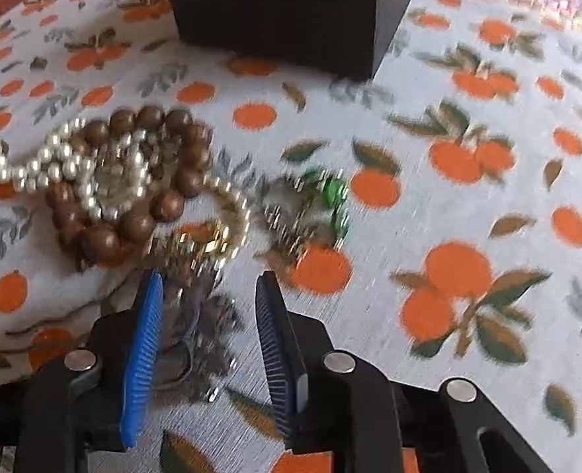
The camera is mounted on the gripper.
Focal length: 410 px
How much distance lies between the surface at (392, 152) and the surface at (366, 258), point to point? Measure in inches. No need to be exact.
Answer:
Roughly 2 in.
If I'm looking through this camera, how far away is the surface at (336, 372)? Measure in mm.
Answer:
The surface at (336, 372) sits about 80 mm away.
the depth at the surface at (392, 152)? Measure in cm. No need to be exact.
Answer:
It's about 18 cm away.
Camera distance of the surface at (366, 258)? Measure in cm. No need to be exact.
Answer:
Maybe 15 cm.
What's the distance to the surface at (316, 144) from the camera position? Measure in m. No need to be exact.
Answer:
About 0.18 m.
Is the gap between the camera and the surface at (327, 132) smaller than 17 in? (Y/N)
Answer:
Y
